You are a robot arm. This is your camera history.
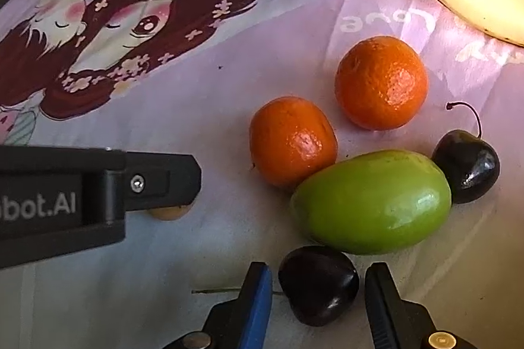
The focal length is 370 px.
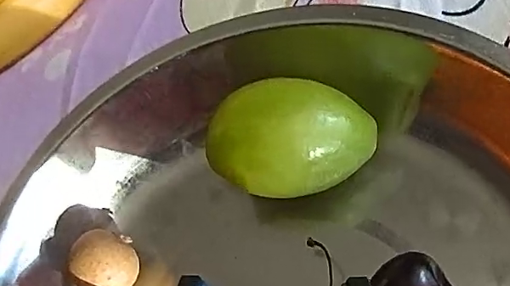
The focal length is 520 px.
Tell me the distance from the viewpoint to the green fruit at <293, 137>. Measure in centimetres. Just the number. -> 15.7
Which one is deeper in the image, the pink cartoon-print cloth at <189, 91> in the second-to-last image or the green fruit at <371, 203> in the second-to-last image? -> pink cartoon-print cloth
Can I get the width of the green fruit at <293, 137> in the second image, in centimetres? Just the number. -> 3.8
